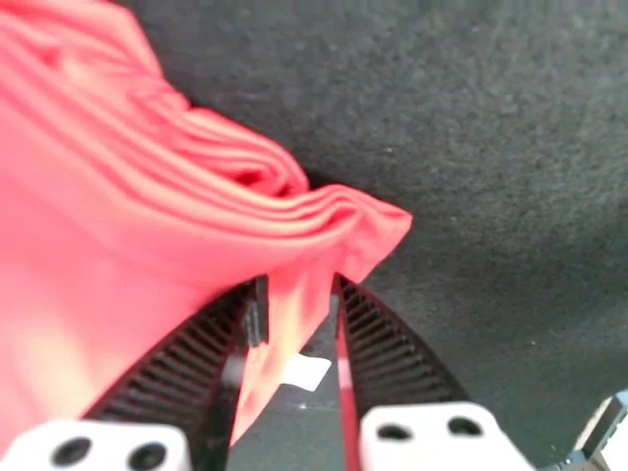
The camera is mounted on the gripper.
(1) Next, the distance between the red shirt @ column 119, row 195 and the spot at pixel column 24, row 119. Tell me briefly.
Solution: roughly 2.5 cm
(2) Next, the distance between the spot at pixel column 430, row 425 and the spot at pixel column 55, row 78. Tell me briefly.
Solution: roughly 10.0 cm
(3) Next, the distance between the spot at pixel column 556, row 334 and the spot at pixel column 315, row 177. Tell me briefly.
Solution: roughly 10.8 cm
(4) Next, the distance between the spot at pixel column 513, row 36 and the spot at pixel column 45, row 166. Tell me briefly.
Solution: roughly 11.1 cm
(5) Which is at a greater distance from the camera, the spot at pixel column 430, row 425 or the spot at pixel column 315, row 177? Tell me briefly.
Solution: The spot at pixel column 315, row 177.
